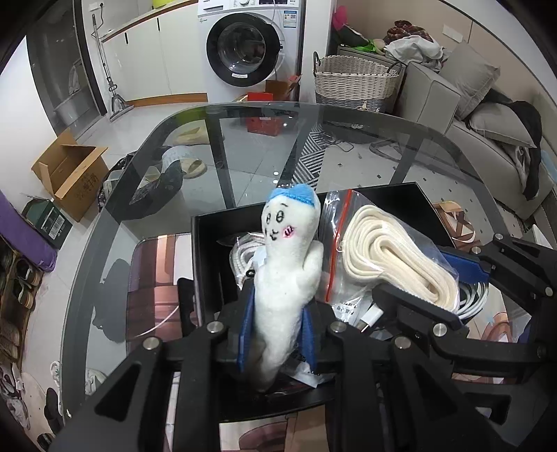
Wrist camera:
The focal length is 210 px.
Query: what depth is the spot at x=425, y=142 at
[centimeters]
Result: 36.9 cm.
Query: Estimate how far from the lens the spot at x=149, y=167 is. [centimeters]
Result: 31.0 cm.
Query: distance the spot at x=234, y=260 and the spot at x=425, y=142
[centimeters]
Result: 48.6 cm.
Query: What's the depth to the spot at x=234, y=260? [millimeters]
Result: 137 mm.
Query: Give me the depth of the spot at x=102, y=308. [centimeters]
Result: 16.7 cm.
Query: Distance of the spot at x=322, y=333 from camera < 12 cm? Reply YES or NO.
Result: YES.
